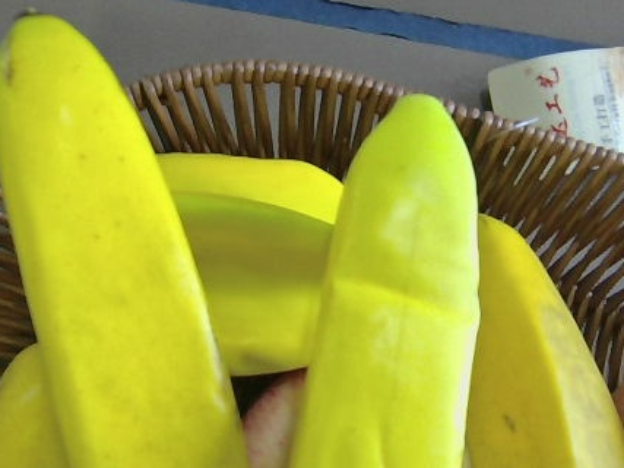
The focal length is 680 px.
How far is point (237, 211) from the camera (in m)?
0.17
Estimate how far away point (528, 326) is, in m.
0.17
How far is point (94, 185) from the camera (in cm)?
14.0
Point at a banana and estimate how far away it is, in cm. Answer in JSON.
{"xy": [136, 378], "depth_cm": 13.8}
